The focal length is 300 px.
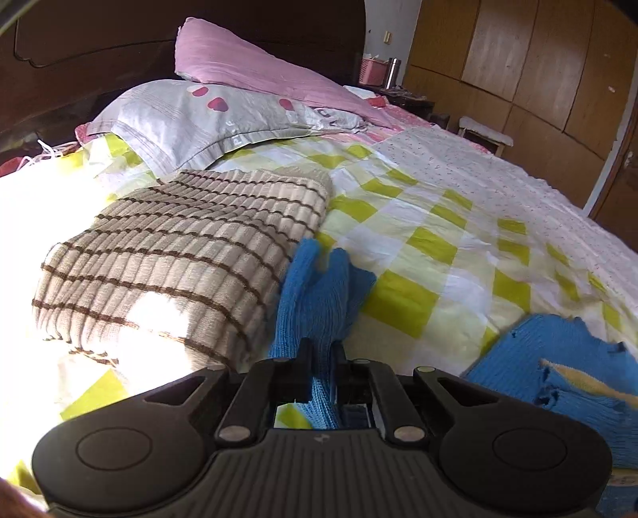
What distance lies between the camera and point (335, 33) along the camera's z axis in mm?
908

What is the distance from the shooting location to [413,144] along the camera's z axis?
2.426ft

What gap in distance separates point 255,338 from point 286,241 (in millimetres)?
92

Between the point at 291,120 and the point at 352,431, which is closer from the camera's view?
the point at 352,431

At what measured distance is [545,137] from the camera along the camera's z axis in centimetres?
148.2

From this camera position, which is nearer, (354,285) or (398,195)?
(354,285)

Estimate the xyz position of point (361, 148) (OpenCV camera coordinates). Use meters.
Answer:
(0.082, -0.262, 0.564)

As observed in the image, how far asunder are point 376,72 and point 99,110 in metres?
1.268

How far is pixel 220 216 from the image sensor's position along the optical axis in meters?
0.221

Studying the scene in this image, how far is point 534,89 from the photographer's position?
1342 millimetres

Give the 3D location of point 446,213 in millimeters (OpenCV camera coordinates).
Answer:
(190, -96, 415)

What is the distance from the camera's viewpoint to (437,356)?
0.215 m

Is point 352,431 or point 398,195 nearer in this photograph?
point 352,431

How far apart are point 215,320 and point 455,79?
2.354 metres

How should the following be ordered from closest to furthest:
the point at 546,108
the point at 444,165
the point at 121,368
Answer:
1. the point at 121,368
2. the point at 444,165
3. the point at 546,108

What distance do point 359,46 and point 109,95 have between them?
1.116 meters

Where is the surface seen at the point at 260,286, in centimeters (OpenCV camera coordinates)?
(-3.9, 0.6, 18.8)

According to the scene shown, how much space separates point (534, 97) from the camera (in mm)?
1373

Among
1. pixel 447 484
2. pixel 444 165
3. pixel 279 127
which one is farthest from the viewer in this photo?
pixel 444 165

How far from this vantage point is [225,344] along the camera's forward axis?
0.148 metres

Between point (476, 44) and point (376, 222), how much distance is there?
218.5 cm

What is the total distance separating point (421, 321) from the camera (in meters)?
0.234

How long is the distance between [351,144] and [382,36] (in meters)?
1.507
